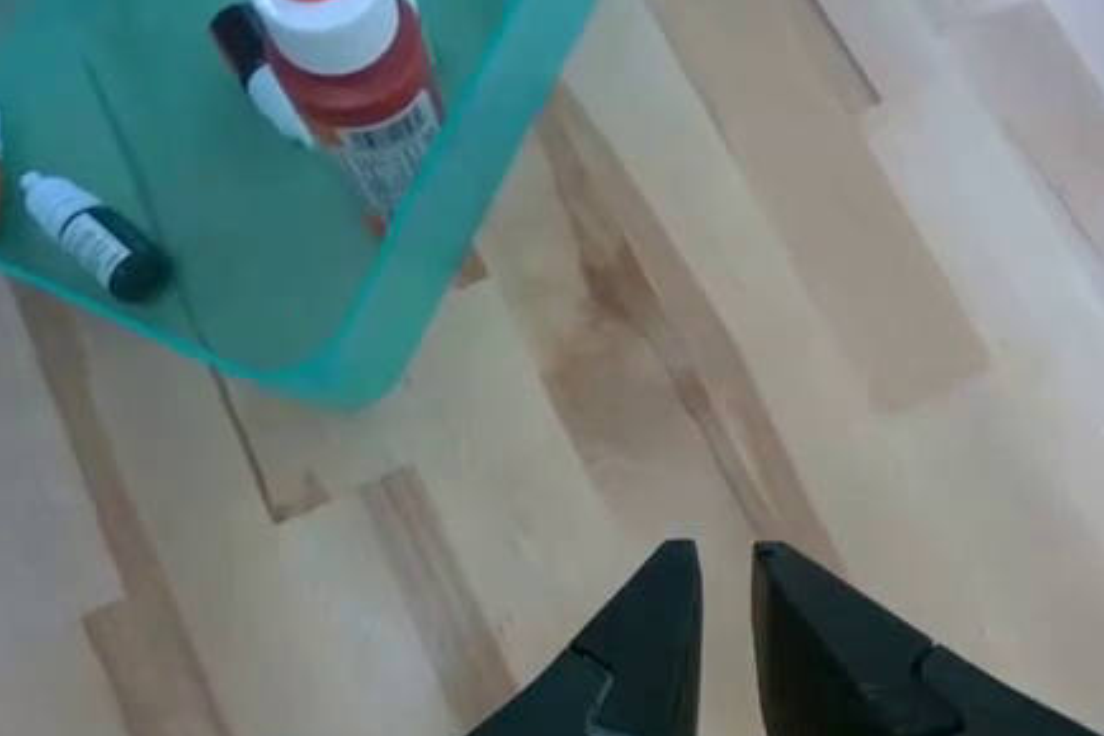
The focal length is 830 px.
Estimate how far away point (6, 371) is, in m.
0.243
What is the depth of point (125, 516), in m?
0.236
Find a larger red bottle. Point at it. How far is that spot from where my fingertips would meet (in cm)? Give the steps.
Where the fingertips would meet: pixel (742, 589), depth ≈ 10.9 cm
Larger red bottle: pixel (351, 64), depth ≈ 17.2 cm
Forward = object depth − fingertip depth = 17.2 − 10.9 = 6.3 cm
Right of the fingertips ≈ -7.5 cm
Down from the fingertips ≈ -9.9 cm
Straight-line distance = √(forward² + right² + down²) = √(6.3² + (-7.5)² + (-9.9)²) = 13.9 cm
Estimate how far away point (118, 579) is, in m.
0.232
